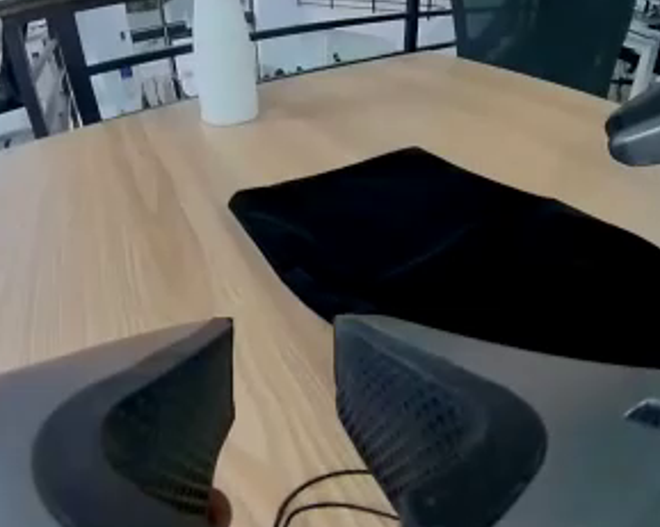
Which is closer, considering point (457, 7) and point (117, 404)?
point (117, 404)

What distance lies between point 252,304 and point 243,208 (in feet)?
0.345

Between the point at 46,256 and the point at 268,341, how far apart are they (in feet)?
0.733

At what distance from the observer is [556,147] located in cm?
42.4

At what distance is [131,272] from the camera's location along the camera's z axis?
260 mm

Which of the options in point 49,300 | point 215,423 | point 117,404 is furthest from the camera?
point 49,300

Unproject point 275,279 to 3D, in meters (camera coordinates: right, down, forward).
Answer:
(-0.041, 0.013, 0.264)

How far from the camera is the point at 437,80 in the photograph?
24.52 inches

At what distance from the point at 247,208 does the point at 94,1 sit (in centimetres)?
81.3

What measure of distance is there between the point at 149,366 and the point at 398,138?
1.386 feet

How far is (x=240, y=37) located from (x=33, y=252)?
380 mm

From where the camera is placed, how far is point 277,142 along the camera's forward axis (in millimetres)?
423

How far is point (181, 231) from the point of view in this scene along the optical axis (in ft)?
0.975

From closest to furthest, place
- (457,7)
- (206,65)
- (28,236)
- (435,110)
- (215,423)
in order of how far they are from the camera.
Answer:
1. (215,423)
2. (28,236)
3. (206,65)
4. (435,110)
5. (457,7)

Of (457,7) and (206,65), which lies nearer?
(206,65)

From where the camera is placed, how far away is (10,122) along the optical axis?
1232 millimetres

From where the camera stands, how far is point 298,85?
1.962 ft

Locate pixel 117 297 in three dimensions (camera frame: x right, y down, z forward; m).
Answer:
(-0.159, 0.034, 0.242)

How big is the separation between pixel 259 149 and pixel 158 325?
0.856 ft

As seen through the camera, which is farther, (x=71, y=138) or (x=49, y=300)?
(x=71, y=138)

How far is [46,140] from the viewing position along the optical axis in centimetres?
43.0

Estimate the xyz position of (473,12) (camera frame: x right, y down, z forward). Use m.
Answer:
(0.429, -0.659, 0.760)

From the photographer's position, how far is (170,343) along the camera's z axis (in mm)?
96
